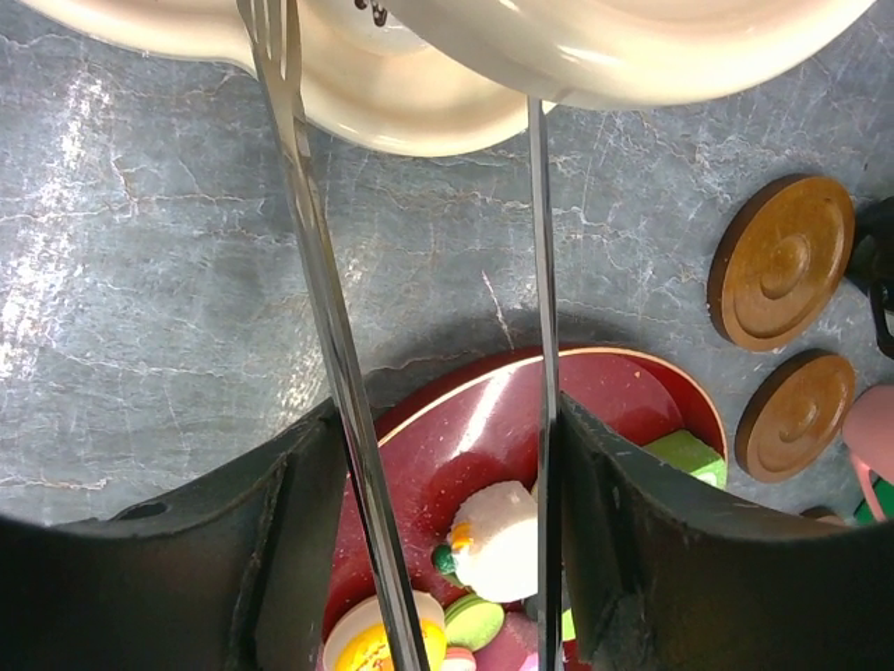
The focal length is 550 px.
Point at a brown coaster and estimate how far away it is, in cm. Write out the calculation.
Position in the image: (784, 250)
Opposite edges: (735, 343), (825, 177)
Size in pixels = √((825 − 735)² + (343 − 177)²) = 189 px
Real size ≈ 10.6 cm
Distance from the camera = focal length × real size / size in pixels = 550 × 10.6 / 189 = 30.8 cm
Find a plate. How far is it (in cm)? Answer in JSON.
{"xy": [380, 90], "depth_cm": 19.9}
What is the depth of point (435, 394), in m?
0.249
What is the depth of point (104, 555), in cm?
4.6
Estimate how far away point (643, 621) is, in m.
0.075
